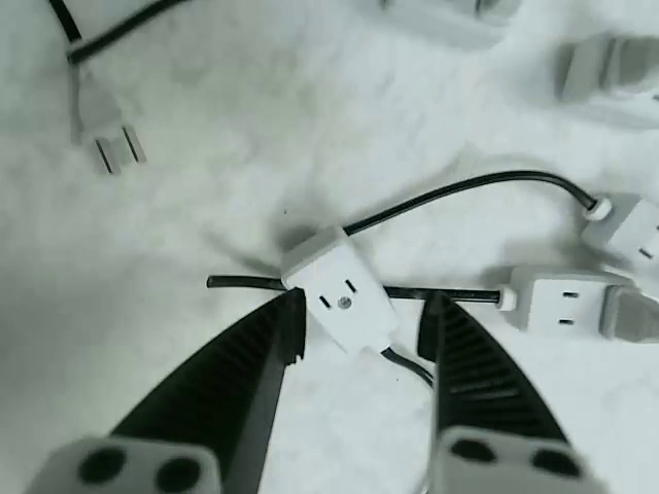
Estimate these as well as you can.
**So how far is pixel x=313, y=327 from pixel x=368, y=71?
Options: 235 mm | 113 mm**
113 mm

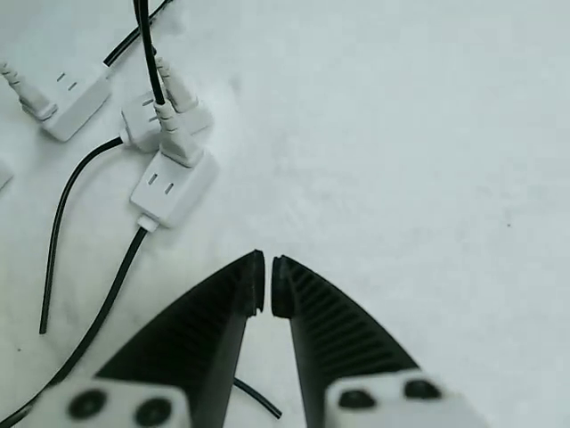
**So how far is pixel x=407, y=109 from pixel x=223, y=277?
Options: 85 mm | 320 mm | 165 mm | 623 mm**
165 mm

